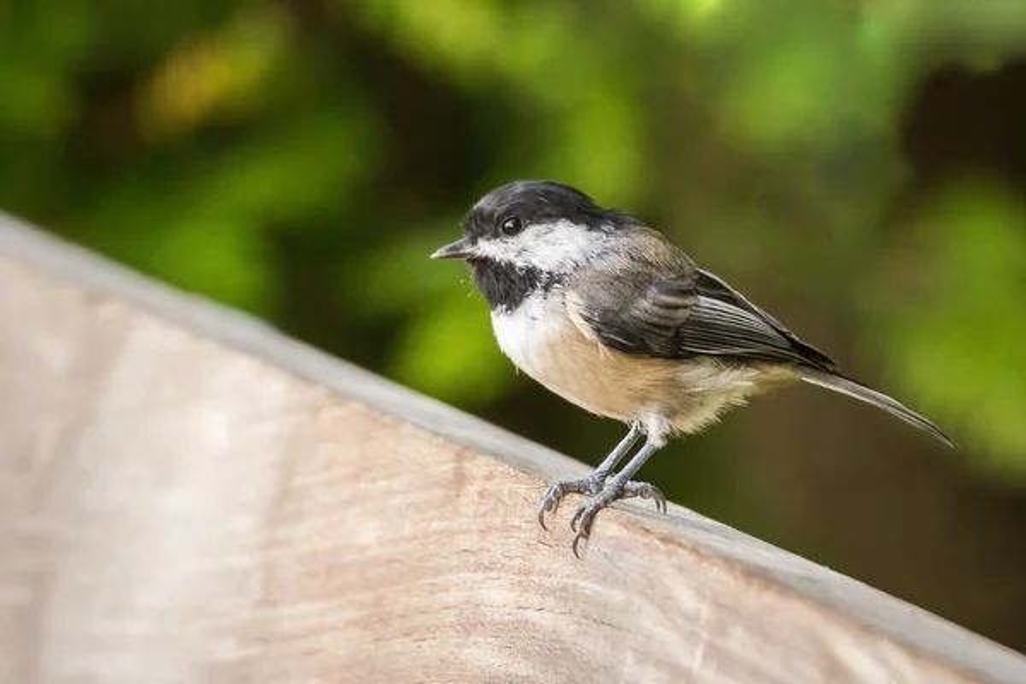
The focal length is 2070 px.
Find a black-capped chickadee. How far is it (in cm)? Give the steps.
Location: (628, 330)
Edge pixels: (464, 228), (951, 443)
Size in the image = √((951 − 464)² + (443 − 228)²) = 532 px
Actual size ≈ 12.3 cm
Depth = focal length × actual size ÷ size in the image = 2070 × 12.3 ÷ 532 = 47.9 cm
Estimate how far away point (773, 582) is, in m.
0.34
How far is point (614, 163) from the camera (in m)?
0.61
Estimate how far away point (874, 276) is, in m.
0.60
